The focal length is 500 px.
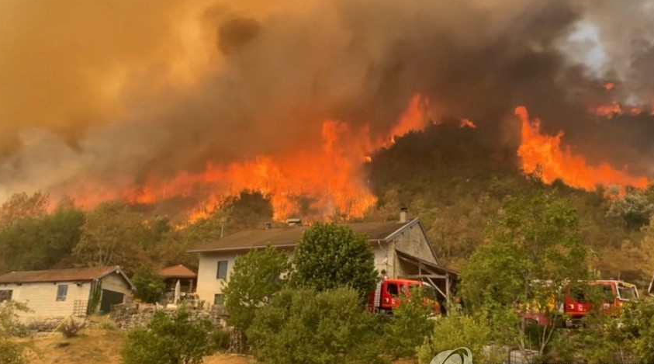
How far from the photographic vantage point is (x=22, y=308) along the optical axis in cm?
2124

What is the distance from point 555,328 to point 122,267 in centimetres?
5128

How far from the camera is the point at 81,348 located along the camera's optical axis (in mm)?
30090

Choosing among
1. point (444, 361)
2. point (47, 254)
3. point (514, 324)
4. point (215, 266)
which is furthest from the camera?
point (47, 254)

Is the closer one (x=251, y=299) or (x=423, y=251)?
(x=251, y=299)

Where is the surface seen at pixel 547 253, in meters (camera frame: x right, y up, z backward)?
(9.40, -3.06, -21.60)

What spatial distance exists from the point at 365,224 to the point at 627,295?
734 inches

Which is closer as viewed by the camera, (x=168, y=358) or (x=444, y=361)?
(x=444, y=361)

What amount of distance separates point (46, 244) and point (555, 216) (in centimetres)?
6404

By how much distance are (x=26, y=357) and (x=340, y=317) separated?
42.6ft

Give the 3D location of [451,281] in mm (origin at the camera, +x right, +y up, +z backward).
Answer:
(9472, -7565, -38155)

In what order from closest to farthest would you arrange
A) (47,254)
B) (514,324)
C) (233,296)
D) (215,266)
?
(514,324), (233,296), (215,266), (47,254)

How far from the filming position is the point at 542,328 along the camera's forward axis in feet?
73.8

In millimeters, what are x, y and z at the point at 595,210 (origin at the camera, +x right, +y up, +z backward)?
(40271, -4362, -76318)

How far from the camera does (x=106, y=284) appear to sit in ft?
132

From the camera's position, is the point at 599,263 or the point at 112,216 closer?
the point at 599,263

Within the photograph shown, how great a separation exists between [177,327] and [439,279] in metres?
21.8

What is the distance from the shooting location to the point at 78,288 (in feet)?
128

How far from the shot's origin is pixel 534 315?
22.6m

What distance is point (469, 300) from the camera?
23.1m

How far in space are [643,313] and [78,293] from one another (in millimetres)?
37378

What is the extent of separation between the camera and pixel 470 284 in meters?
22.8

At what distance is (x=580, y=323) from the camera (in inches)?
971
